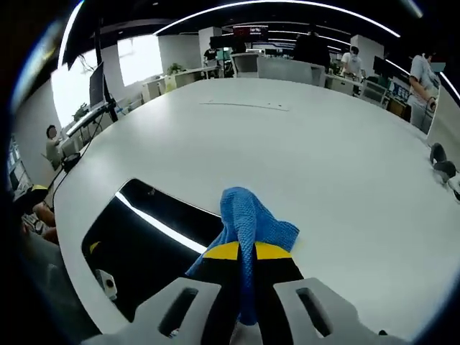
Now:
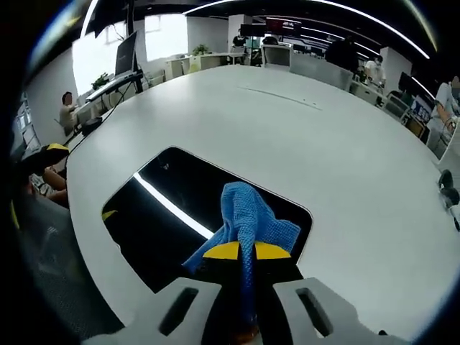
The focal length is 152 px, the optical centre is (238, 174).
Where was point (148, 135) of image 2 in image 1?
[121, 166]
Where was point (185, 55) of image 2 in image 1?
[160, 76]
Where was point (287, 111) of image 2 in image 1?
[254, 119]
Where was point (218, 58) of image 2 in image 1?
[192, 75]
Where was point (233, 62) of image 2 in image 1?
[207, 77]
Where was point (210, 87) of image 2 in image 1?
[179, 107]
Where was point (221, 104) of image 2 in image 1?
[187, 124]
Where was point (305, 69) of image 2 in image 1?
[275, 72]
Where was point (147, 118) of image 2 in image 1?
[121, 148]
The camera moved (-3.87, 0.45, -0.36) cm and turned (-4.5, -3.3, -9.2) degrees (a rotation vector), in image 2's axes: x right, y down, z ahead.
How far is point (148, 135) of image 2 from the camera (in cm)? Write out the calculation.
Match in image 1: (121, 166)
Lens distortion: too large to triangulate
Estimated depth ≈ 25.5 cm
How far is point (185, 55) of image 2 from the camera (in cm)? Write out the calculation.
Match in image 1: (160, 76)
Lens distortion: too large to triangulate
Estimated depth ≈ 327.9 cm
